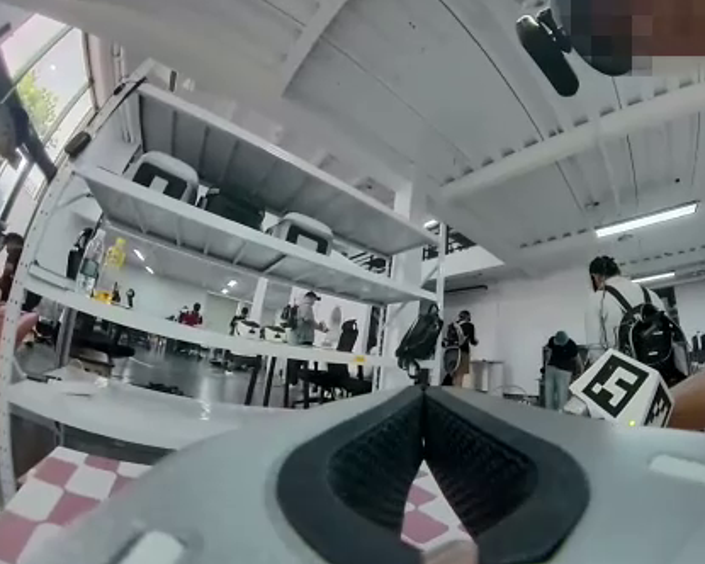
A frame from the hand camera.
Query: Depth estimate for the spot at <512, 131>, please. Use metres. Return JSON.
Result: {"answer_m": 1.84}
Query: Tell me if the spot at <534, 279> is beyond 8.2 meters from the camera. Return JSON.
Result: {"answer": false}
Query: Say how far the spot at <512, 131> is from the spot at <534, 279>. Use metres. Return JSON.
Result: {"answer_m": 3.84}
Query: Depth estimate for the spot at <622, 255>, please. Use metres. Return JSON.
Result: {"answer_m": 3.25}
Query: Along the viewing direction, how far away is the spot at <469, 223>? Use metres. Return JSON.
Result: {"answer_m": 3.17}
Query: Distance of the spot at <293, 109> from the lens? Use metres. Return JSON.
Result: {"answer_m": 1.98}
